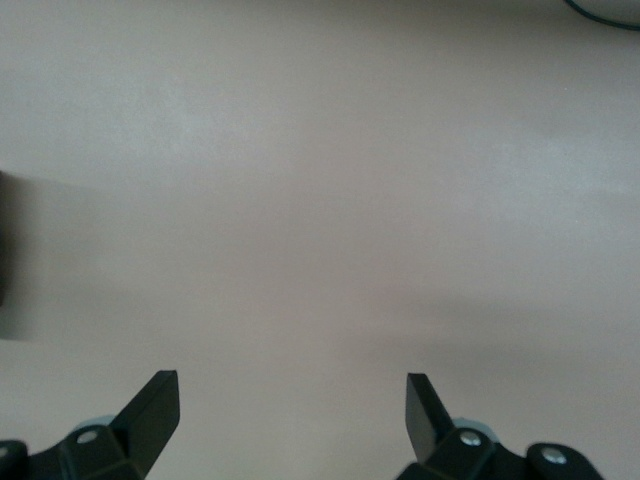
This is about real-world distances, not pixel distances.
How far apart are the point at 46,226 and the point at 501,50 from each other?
28.31 inches

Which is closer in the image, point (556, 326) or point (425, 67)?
point (425, 67)

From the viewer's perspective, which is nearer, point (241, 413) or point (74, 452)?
point (74, 452)

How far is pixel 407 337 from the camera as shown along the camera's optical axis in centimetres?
59.6

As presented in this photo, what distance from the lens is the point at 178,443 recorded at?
61.9cm

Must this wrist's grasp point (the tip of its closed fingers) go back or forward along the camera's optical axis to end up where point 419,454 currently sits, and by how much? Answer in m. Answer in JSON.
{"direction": "back", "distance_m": 0.032}

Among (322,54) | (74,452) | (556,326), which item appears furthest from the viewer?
(556,326)

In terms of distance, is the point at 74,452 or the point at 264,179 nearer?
the point at 74,452

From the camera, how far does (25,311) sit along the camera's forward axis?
595 mm

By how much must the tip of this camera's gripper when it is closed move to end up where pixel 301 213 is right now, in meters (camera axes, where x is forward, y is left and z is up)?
(0.412, 0.020, 0.101)

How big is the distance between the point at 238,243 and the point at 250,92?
22.0 cm

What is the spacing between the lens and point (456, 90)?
55.5 centimetres

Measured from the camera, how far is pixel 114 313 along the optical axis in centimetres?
59.5

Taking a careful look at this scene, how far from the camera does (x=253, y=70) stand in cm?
55.3

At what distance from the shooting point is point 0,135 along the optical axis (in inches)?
22.24

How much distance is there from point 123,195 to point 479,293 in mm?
556

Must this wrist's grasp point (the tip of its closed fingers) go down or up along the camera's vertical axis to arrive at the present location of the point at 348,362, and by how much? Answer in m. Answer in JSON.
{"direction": "down", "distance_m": 0.128}

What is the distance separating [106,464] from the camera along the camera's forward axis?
9.6cm

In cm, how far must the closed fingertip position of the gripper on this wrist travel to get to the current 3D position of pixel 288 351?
45.2

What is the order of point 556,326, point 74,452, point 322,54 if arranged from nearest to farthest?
point 74,452 → point 322,54 → point 556,326

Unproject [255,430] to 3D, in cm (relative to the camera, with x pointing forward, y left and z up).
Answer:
(61.5, 10.7, -30.2)

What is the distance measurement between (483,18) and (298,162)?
1.088 feet

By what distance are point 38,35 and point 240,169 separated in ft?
1.125

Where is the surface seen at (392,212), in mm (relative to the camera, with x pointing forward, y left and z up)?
(575, -104, 43)

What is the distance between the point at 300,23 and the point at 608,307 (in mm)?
627

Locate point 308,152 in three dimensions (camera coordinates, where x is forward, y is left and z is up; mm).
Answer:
(566, 21, 130)

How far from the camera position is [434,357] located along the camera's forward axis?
0.600 meters
